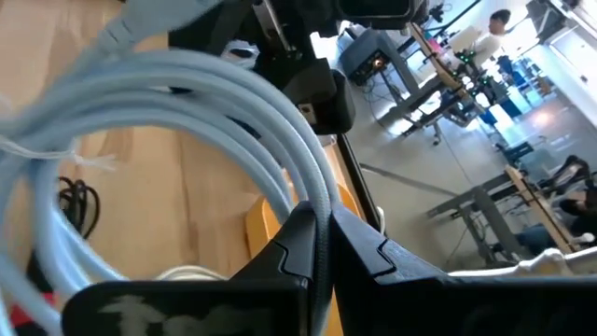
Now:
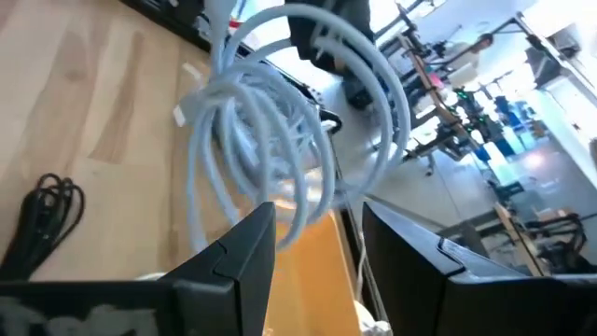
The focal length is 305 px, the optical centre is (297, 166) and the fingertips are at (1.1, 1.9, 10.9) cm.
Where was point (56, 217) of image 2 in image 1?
[73, 221]
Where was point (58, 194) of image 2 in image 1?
[72, 197]
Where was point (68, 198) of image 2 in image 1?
[83, 200]
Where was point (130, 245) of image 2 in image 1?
[150, 240]
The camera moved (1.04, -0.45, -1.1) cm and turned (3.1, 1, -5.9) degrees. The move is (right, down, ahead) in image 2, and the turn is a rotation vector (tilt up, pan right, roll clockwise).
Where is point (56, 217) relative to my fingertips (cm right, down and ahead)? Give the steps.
Same point in image 1: (73, 221)
Lens distortion: small
With the camera's turn undone = (73, 221) rotated by (-3.1, -1, 5.9) degrees = (57, 215)
Parallax in y = 215 - 217 = -2 px, too small to triangulate
Depth by eye: about 25.4 cm
Right of the camera: about -20.4 cm
Down from the camera: about 4.3 cm
Offset = (right, down, depth) - fingertips = (-20.4, 4.3, 25.4) - (1.1, 1.9, 10.9) = (-21.5, 2.4, 14.5) cm
Between the fingers? no
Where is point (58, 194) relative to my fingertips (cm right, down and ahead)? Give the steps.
Same point in image 1: (72, 197)
Lens distortion: small
With the camera's turn undone = (72, 197) rotated by (-3.1, -1, 5.9) degrees = (60, 190)
Parallax in y = 190 - 194 = -4 px, too small to triangulate
Depth by eye: about 26.3 cm
Right of the camera: about -20.9 cm
Down from the camera: about 2.5 cm
Offset = (right, down, depth) - fingertips = (-20.9, 2.5, 26.3) - (1.1, 1.9, 10.9) = (-22.0, 0.6, 15.4) cm
Between the fingers? no
